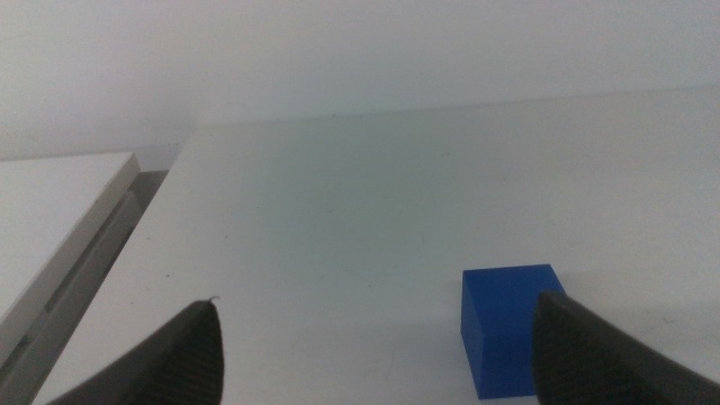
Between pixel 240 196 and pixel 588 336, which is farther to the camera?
pixel 240 196

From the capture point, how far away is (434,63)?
594mm

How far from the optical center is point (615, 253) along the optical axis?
37.3 cm

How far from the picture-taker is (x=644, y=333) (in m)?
0.311

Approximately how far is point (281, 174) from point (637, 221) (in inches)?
12.73

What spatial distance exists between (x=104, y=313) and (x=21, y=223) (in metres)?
0.189

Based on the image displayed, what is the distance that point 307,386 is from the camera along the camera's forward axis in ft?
0.987

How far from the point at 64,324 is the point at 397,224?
11.84 inches

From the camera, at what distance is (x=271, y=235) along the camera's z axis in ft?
1.413

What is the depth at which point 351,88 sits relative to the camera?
1.998ft

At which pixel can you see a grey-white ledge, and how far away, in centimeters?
[56, 225], 47.4 centimeters

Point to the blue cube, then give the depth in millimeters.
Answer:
(511, 327), 256 millimeters

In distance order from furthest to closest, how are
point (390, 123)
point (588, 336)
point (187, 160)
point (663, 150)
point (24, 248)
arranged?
1. point (390, 123)
2. point (187, 160)
3. point (663, 150)
4. point (24, 248)
5. point (588, 336)

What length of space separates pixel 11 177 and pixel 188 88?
0.708 feet

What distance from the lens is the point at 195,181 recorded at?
1.703 feet

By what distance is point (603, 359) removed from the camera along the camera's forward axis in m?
0.086

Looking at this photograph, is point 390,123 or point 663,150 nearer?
point 663,150

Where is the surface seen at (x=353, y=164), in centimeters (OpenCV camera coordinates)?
(-1.2, -4.2, 52.3)

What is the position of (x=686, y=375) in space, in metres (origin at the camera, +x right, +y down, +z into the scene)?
(0.050, 0.026, 0.079)
